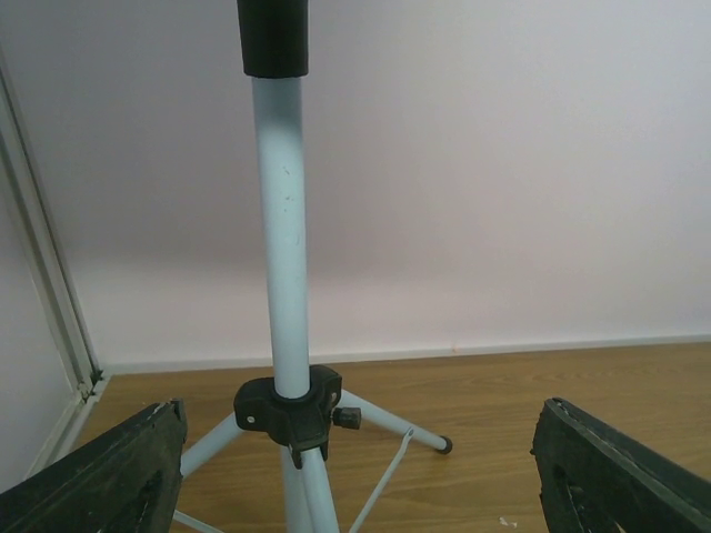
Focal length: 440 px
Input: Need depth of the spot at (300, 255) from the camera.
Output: 19.5 centimeters, roughly.
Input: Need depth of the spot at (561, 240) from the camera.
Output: 62.9 centimeters, roughly.
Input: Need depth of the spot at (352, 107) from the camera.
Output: 50.4 centimeters, roughly.
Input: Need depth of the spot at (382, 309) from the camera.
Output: 64.5 centimeters, roughly.
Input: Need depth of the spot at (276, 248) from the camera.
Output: 19.1 centimeters, roughly.
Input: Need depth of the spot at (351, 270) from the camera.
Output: 60.8 centimeters, roughly.
